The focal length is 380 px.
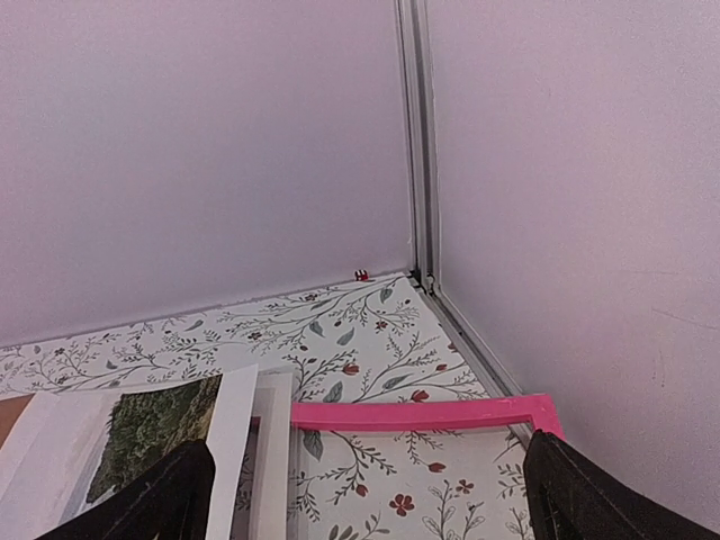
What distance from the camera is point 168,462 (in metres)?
0.08

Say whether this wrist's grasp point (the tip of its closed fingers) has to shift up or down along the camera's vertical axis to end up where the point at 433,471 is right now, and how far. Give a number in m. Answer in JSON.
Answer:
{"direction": "down", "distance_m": 0.095}

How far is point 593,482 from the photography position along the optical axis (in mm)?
63

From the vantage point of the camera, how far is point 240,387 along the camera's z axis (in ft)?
0.93

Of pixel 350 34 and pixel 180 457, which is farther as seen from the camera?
pixel 350 34

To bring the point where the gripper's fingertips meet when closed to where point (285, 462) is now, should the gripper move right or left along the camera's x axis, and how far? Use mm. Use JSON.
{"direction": "left", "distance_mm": 56}

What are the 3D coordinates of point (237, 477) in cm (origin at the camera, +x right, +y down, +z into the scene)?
(-7.8, 13.3, 20.9)

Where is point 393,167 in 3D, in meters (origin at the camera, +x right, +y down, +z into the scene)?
(0.041, -0.131, 0.487)

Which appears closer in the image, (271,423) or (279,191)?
(271,423)

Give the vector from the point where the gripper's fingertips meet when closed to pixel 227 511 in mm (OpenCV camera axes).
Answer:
(-82, 93, 95)

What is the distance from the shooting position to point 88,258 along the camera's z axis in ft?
1.40

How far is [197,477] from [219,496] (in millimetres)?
144

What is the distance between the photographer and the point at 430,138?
1.501 feet

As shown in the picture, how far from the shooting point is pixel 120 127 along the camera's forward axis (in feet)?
1.24

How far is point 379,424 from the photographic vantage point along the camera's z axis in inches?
10.95

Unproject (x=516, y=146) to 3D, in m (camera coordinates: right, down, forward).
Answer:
(0.131, -0.102, 0.294)

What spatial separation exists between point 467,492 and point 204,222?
1.354 ft

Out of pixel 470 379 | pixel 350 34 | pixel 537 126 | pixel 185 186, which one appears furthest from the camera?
pixel 185 186

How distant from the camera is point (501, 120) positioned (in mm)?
307

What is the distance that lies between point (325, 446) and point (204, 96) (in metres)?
0.39

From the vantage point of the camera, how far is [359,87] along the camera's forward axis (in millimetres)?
433

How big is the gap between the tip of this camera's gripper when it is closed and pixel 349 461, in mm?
194

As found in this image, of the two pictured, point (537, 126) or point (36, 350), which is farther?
point (36, 350)

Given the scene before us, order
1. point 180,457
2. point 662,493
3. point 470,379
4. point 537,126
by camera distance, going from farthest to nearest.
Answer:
point 470,379 → point 537,126 → point 662,493 → point 180,457

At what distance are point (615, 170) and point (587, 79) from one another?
0.06 meters

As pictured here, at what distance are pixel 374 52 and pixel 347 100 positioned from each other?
0.07 metres

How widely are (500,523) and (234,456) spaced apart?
18.1cm
